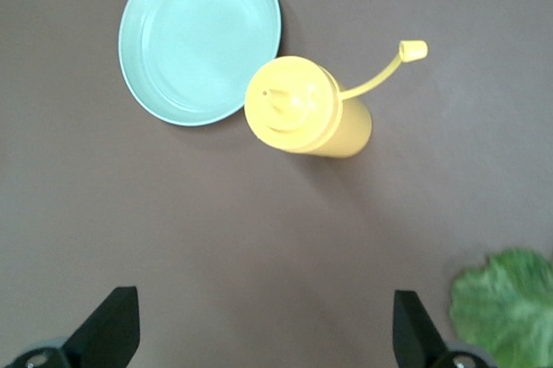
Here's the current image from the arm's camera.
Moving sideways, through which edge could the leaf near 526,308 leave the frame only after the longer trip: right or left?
left
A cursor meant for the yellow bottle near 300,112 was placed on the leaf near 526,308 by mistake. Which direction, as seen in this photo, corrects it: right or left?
left
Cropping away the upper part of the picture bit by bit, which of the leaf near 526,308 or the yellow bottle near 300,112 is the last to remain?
the leaf
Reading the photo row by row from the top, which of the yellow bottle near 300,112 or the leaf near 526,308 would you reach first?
the yellow bottle
